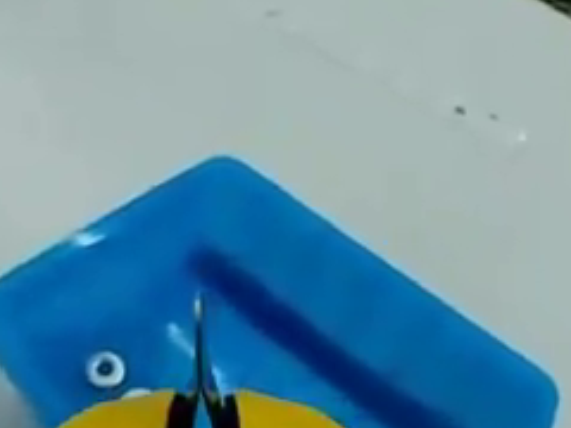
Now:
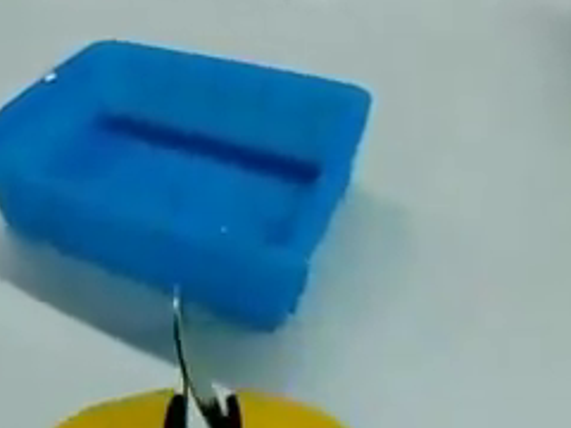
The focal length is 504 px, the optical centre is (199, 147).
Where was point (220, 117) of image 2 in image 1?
[349, 313]
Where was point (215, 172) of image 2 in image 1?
[317, 384]
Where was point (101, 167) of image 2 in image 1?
[171, 323]
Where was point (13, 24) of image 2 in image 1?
[121, 33]
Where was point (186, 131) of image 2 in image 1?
[298, 307]
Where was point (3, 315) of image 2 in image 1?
out of view
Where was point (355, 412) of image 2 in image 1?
out of view
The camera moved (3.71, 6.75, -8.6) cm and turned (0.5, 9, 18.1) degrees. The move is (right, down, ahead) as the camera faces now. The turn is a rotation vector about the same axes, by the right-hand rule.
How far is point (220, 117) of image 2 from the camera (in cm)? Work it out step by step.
Match in image 1: (349, 313)
Lens distortion: too large to triangulate
Estimated depth ≈ 28.2 cm
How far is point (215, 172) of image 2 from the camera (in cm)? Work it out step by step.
Match in image 1: (317, 384)
Lens distortion: too large to triangulate
Estimated depth ≈ 27.4 cm
